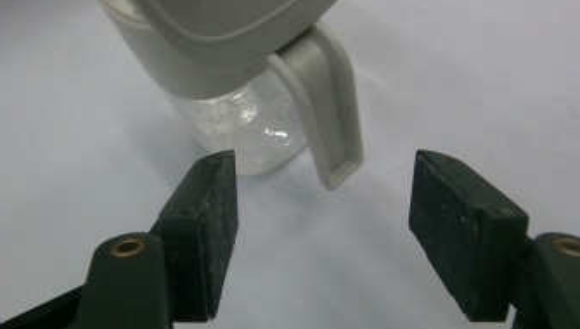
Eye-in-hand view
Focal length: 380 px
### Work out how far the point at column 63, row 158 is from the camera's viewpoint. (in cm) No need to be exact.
Roughly 23 cm.

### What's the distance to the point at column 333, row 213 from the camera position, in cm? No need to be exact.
Roughly 18 cm.

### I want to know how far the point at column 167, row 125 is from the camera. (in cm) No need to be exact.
Roughly 23 cm.

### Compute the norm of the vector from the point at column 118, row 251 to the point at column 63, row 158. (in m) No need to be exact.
Roughly 0.20 m.

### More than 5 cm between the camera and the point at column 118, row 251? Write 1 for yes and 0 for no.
1

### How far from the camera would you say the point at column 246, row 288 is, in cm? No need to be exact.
Roughly 17 cm.

